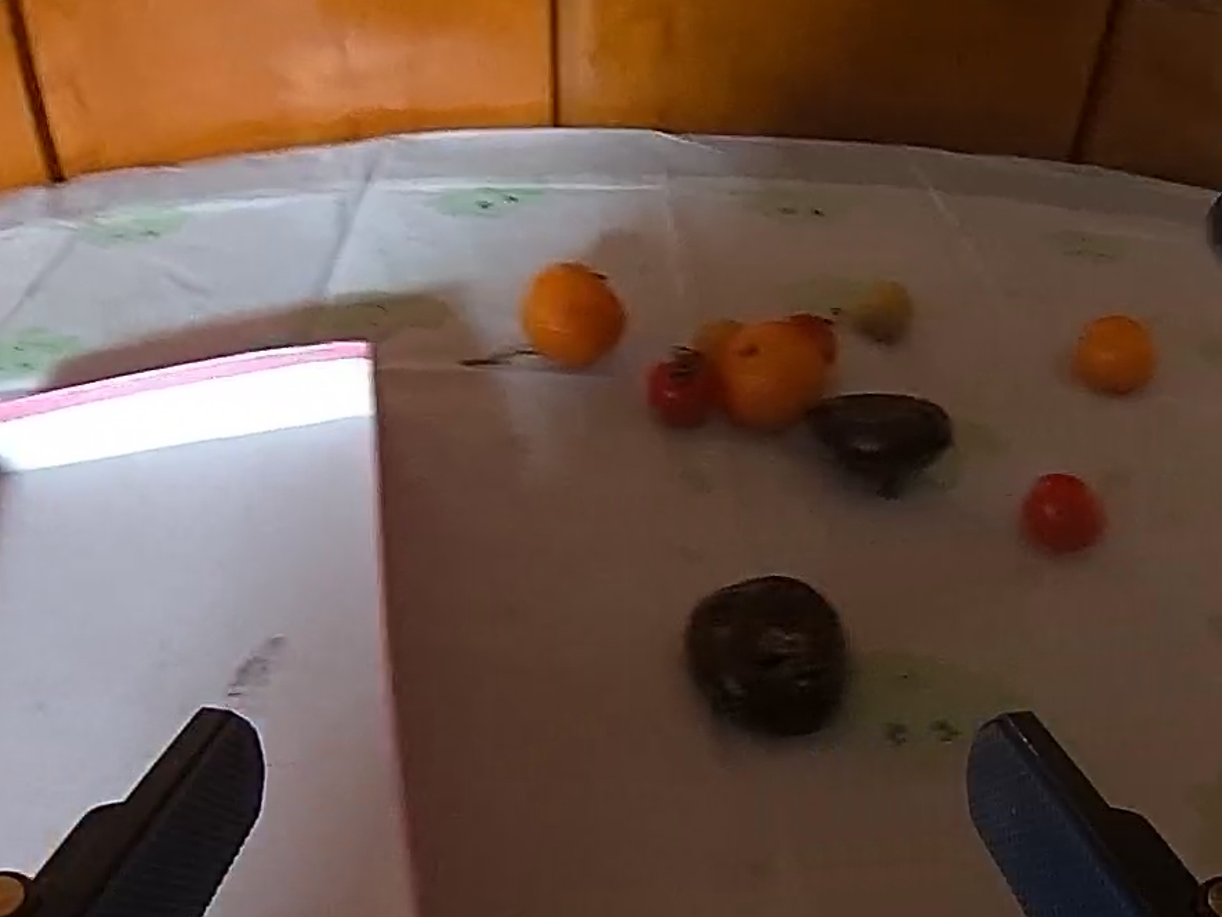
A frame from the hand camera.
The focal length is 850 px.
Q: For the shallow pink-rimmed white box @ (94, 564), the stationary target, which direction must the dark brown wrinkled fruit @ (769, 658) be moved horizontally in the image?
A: left
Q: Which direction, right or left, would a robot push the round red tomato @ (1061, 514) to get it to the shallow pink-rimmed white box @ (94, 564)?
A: left
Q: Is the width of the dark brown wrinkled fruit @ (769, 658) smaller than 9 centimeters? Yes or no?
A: yes
